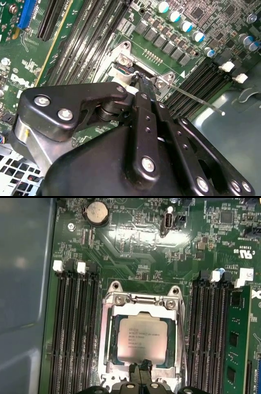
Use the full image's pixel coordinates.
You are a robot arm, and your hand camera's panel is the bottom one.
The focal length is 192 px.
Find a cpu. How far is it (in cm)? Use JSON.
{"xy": [141, 339], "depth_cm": 17.0}
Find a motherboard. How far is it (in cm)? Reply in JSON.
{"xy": [133, 247], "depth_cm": 18.2}
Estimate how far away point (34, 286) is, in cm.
15.9
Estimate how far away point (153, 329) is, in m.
0.17
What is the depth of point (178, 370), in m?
0.18
